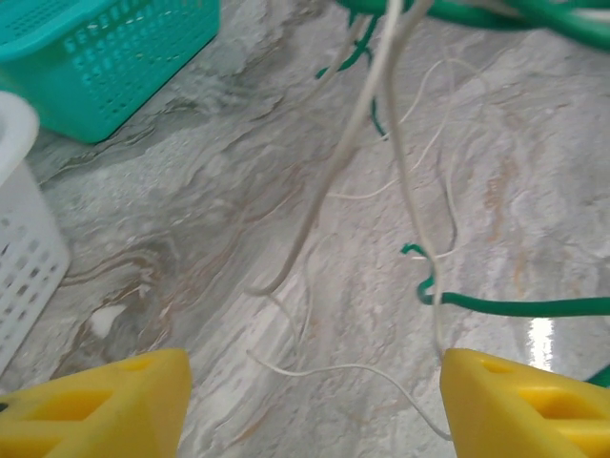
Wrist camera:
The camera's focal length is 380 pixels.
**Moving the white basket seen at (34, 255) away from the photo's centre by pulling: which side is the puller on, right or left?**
left

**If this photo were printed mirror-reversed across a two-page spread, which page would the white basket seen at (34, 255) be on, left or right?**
right

